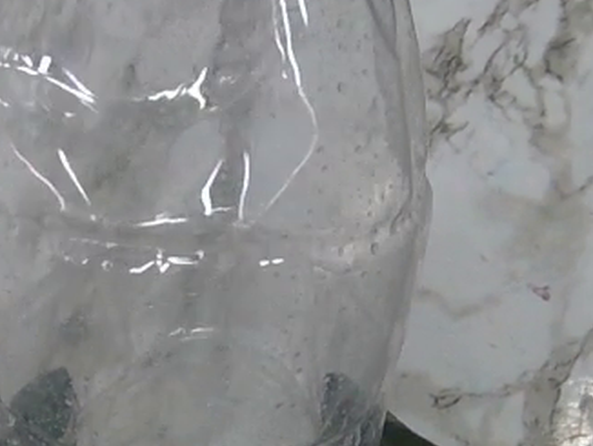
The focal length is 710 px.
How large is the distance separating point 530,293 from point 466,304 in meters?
0.030

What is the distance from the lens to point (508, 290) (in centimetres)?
34.5

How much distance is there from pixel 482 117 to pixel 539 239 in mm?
70

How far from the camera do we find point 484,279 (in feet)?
1.141

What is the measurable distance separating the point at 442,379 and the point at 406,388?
0.056 ft

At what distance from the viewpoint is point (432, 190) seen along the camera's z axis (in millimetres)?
368

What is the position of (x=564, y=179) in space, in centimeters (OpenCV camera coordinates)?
(13.0, -2.0, 36.6)

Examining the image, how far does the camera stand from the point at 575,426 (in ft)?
1.052

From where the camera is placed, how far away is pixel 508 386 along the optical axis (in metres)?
0.328

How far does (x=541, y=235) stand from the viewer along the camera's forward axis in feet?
1.166

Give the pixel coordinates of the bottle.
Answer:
[179, 201]

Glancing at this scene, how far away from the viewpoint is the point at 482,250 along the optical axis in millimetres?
353

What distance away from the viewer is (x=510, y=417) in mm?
323

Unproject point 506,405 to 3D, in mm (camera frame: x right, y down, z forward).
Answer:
(95, 83, 325)

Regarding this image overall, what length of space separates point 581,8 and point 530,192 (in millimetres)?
110
